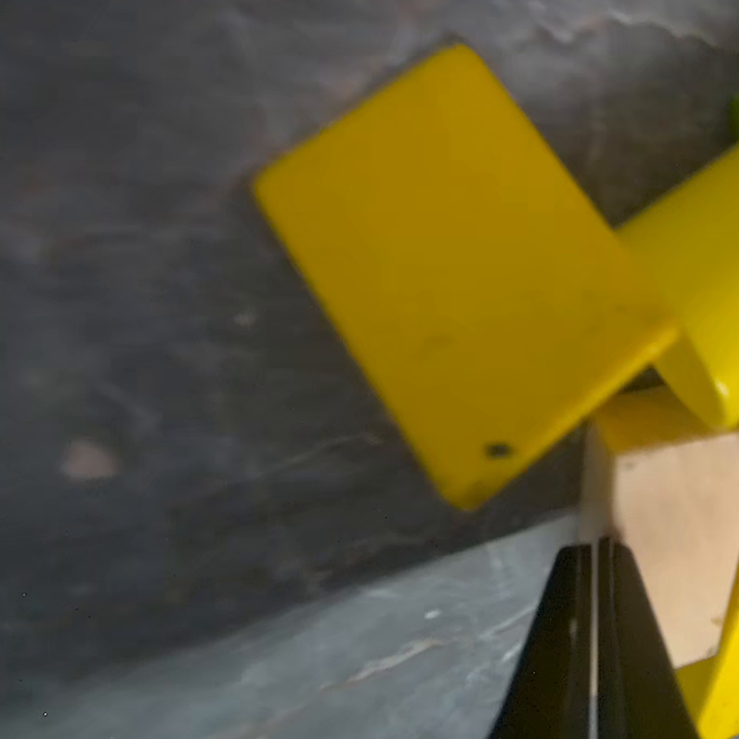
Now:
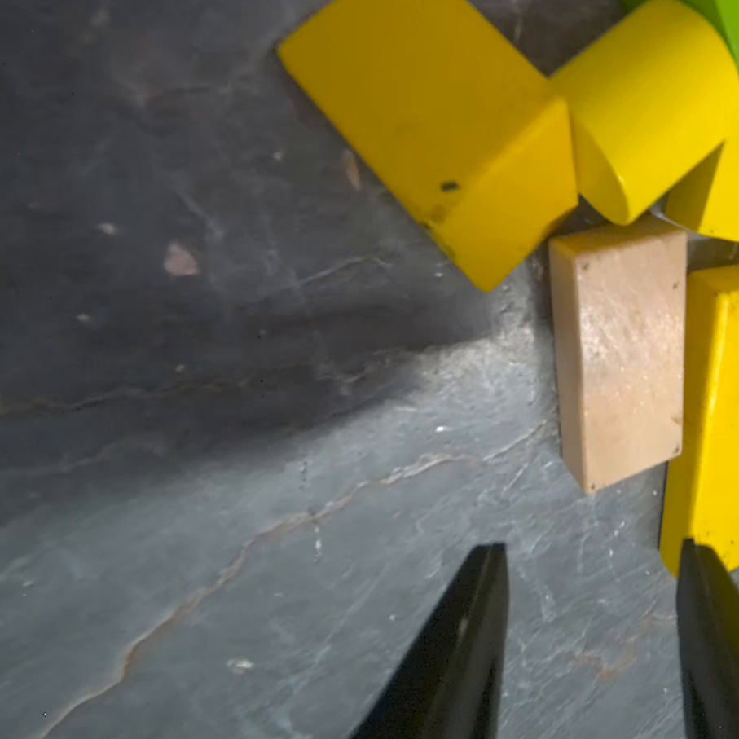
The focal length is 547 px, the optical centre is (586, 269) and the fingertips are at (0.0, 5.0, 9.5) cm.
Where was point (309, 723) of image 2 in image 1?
out of view
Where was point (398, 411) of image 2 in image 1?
[380, 602]
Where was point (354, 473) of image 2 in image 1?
[316, 675]
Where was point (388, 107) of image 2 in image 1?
[413, 300]
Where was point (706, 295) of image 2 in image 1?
out of view
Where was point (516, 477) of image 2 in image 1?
[514, 650]
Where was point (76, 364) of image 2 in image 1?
out of view
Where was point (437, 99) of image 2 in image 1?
[488, 298]
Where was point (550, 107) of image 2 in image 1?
[655, 336]
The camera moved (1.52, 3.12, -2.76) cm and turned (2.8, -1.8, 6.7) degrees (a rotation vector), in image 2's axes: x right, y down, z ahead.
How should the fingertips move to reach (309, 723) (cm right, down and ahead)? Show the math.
Same point in image 1: out of view, so can't triangulate
Depth by eye ≈ 12.8 cm
Right of the camera ≈ -6.5 cm
Down from the camera ≈ 10.0 cm
From the fingertips = (right, down, depth) − fingertips = (-6.5, 10.0, 12.8) − (0.0, 5.0, 9.5) = (-6.5, 5.0, 3.3) cm
Between the fingers? no
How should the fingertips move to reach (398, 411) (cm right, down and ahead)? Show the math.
Same point in image 1: (380, 602)
Lens distortion: small
Without the rotation = (380, 602) rotated by (-2.8, 1.8, -6.7) degrees = (436, 658)
Parallax in y = 658 − 411 = 247 px
Pixels from centre = 658 − 269 = 389 px
Depth = (focal length × move down − pixels from centre × move ahead) ÷ parallax = (547 × 3.12 − 389 × (-2.76)) ÷ 247 = (1706.64 − (-1073.64)) ÷ 247 = 2780.28 ÷ 247 = 11.3 cm
Right of the camera ≈ -3.9 cm
Down from the camera ≈ 2.7 cm
From the fingertips = (right, down, depth) − fingertips = (-3.9, 2.7, 11.3) − (0.0, 5.0, 9.5) = (-3.9, -2.3, 1.8) cm
Between the fingers? no
